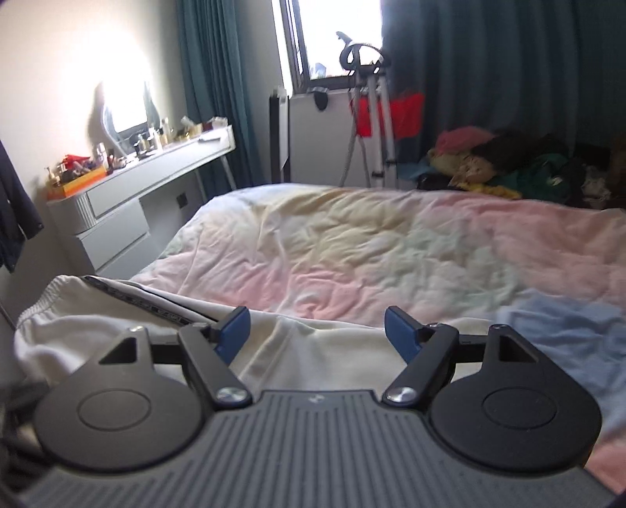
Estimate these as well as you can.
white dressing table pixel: 157,172
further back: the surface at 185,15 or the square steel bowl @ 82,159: not visible
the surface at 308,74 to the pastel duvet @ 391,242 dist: 1.8 m
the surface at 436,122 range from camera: 1.4 m
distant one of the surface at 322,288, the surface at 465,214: the surface at 465,214
